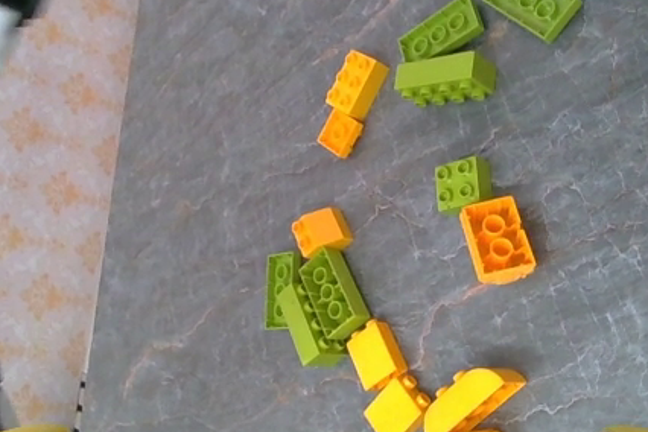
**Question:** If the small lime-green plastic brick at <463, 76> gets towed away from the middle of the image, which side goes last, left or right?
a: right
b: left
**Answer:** b

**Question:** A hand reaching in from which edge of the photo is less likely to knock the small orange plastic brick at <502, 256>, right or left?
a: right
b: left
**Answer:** b

